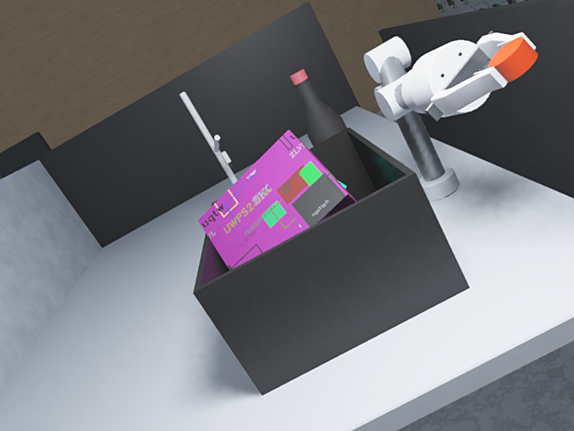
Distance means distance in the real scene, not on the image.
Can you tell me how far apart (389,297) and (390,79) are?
0.341m

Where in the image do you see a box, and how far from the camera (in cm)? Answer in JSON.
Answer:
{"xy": [273, 202], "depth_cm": 77.5}

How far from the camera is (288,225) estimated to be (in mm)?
748

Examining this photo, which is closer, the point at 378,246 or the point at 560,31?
the point at 378,246

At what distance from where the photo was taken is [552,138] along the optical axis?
1.130 m

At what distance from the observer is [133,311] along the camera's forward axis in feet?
4.044

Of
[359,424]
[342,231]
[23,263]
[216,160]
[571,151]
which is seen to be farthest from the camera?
[216,160]

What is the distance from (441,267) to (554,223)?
0.176 m

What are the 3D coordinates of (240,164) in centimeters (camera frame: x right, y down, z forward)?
(-18.7, -20.1, 207.2)

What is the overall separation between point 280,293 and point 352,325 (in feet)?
0.335

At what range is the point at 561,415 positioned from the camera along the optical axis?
3.882ft

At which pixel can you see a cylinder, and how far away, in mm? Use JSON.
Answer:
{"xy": [514, 59], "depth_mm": 511}

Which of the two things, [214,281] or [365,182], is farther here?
[365,182]

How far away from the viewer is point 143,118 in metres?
1.988

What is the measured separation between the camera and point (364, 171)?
100.5 centimetres

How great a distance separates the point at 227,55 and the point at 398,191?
149.6 cm

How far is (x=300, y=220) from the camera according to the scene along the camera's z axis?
0.742 metres

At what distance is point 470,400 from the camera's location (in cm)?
135.1

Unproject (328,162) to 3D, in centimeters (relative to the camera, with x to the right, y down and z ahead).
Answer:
(7.9, -10.1, 99.5)
